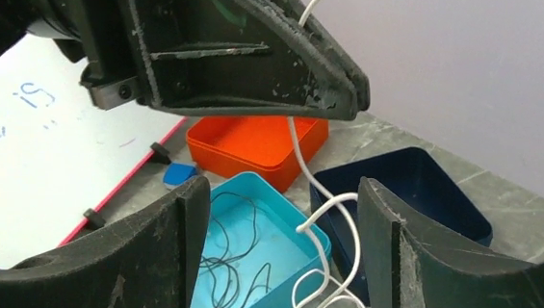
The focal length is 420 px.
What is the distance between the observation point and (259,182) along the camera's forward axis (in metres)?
0.604

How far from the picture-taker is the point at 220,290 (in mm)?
530

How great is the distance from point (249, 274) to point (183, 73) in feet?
1.370

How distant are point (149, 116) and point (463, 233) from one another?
0.524 meters

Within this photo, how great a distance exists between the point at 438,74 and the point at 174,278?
2.018 ft

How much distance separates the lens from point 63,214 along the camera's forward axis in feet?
1.979

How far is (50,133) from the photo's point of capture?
635mm

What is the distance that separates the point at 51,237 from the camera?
0.586 metres

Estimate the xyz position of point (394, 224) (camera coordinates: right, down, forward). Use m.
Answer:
(0.028, 0.016, 0.095)

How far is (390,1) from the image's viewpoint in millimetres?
639

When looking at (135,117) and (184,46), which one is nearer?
(184,46)

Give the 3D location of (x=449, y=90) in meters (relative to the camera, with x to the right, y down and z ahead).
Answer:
(0.277, -0.099, 0.632)

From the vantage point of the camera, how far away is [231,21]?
148 millimetres

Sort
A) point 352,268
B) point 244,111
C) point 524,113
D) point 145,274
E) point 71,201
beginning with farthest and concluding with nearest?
point 71,201, point 524,113, point 352,268, point 244,111, point 145,274

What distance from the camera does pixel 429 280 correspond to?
0.066 metres

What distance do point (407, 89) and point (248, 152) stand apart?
292 millimetres

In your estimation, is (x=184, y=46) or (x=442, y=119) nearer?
(x=184, y=46)

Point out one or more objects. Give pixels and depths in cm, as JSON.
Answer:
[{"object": "navy bin", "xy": [409, 187], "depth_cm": 62.6}]
